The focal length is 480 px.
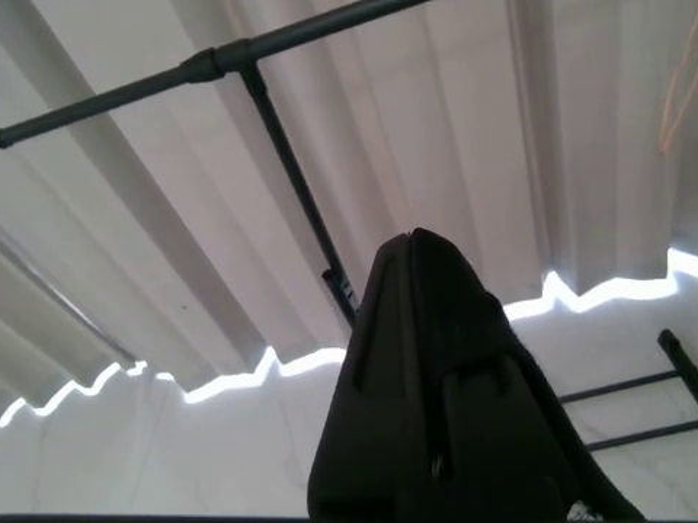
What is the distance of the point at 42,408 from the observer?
184.7cm

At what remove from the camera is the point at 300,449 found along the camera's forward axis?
4.620 feet

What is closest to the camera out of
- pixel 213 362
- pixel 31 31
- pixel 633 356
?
pixel 31 31

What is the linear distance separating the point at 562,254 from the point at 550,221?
0.439 feet

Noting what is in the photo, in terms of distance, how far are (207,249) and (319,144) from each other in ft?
1.371

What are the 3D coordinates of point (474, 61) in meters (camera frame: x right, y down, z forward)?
(0.262, -0.417, 0.977)

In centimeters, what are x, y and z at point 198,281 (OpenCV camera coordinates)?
(-42.4, 5.5, 136.6)

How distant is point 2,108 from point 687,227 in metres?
1.765

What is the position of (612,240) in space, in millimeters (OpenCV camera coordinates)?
(747, -60, 1308)

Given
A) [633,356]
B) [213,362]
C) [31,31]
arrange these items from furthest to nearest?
[213,362] → [633,356] → [31,31]

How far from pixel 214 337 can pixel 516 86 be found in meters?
1.104

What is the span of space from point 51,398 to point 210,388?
692mm

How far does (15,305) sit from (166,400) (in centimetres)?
56.3

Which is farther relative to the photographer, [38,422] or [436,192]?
[38,422]

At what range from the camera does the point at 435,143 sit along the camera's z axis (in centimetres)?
110.7

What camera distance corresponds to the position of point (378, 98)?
3.407ft

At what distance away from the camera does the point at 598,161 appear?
3.706 ft

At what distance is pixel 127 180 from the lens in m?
1.152

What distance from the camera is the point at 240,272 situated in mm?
1341

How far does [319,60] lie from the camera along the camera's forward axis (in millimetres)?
981

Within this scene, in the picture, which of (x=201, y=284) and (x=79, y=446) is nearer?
(x=201, y=284)

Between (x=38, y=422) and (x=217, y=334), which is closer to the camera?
(x=217, y=334)

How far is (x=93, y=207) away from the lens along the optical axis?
1.171 metres
